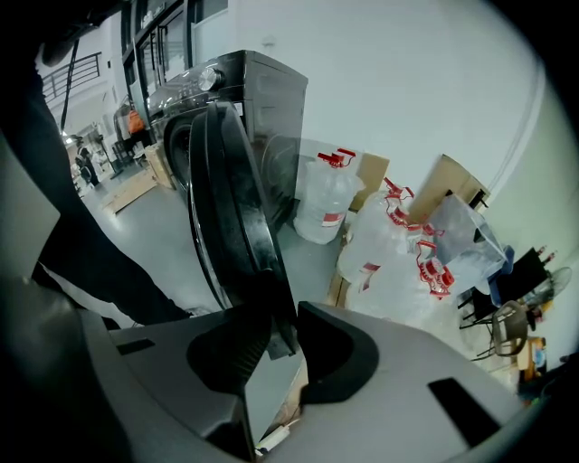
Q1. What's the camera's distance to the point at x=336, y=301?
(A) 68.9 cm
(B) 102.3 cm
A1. (A) 68.9 cm

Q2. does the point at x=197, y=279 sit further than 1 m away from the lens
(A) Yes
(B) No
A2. (B) No

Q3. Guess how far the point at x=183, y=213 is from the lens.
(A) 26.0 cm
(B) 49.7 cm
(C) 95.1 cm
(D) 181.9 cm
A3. (C) 95.1 cm

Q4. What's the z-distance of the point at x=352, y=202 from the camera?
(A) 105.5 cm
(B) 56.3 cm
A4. (A) 105.5 cm

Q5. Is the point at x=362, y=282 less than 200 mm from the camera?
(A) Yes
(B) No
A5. (B) No

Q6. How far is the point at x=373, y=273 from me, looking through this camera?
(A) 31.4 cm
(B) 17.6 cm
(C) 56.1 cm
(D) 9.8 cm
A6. (C) 56.1 cm

